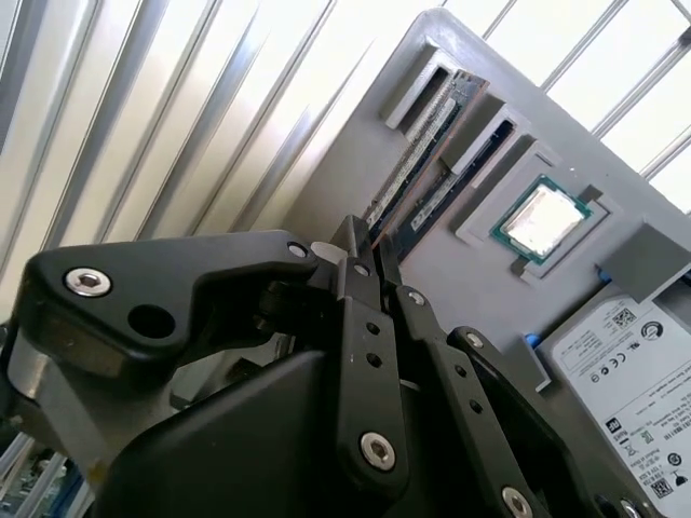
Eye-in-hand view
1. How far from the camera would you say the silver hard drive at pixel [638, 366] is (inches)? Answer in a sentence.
The camera's distance to the silver hard drive at pixel [638, 366] comes out to 8.0 inches.
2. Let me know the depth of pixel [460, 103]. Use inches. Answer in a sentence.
From the lens, pixel [460, 103] is about 5.3 inches away.
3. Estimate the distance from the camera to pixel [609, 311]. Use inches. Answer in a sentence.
The estimated depth of pixel [609, 311] from the camera is 9.0 inches.
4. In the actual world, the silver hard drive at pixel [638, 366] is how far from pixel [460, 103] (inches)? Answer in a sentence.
The silver hard drive at pixel [638, 366] and pixel [460, 103] sit about 6.3 inches from each other.
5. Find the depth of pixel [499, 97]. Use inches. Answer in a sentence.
The estimated depth of pixel [499, 97] from the camera is 7.6 inches.
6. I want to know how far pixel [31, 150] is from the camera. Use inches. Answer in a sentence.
From where the picture was taken, pixel [31, 150] is about 8.1 inches away.
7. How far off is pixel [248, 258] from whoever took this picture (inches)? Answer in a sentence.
The camera's distance to pixel [248, 258] comes out to 3.8 inches.
